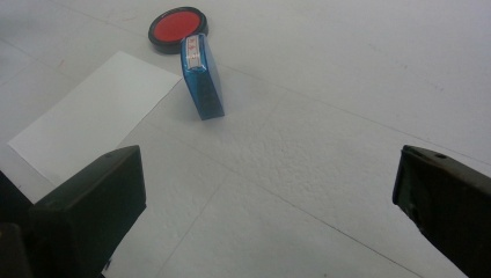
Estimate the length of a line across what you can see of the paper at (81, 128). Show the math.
True size ≈ 14.7 cm
Edges: (35, 167), (155, 67)
Size in pixels = √((155 - 35)² + (167 - 67)²) = 156 px
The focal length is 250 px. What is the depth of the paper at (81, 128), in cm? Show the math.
Depth = focal length × true size / size in pixels = 250 × 14.7 / 156 = 23.6 cm
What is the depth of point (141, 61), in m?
0.283
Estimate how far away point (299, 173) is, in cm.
18.9
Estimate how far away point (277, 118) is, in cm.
21.7
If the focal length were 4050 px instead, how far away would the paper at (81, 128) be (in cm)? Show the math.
Depth = focal length × true size / size in pixels = 4050 × 14.7 / 156 = 381.6 cm
